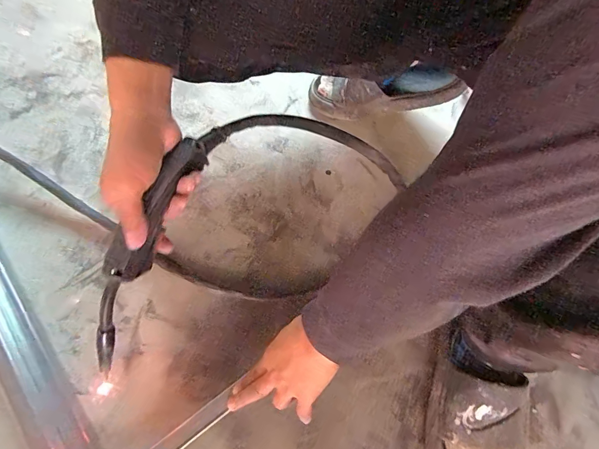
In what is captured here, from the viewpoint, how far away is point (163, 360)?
51.2 centimetres

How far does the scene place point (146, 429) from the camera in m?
0.465

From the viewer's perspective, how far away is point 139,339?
1.708 feet

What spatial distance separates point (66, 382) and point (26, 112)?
1.574 ft

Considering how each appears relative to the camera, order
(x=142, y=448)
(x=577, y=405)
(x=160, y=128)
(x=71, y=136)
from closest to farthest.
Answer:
(x=160, y=128) → (x=142, y=448) → (x=577, y=405) → (x=71, y=136)

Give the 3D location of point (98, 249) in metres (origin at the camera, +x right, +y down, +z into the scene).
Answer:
(-0.322, 0.040, 0.574)

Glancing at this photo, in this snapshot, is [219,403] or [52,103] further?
[52,103]

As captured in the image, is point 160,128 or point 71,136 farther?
point 71,136

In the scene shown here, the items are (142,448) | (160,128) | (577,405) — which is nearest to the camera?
(160,128)

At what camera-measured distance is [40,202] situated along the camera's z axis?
594 millimetres

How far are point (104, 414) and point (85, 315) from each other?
14.7cm

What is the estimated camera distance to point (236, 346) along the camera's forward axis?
20.36 inches

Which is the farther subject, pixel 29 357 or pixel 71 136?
pixel 71 136

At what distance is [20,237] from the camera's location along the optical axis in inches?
22.07

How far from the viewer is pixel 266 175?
24.74 inches

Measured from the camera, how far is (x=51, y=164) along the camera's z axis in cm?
61.9

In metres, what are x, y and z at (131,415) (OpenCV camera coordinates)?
(-0.222, 0.254, 0.475)

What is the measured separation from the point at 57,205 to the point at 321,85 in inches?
19.95

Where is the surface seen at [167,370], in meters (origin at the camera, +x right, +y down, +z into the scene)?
(-0.186, 0.206, 0.505)

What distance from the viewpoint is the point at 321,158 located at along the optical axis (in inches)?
25.51

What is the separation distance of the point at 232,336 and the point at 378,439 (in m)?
0.243

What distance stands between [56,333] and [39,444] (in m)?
0.140

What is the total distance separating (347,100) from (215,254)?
36.0cm
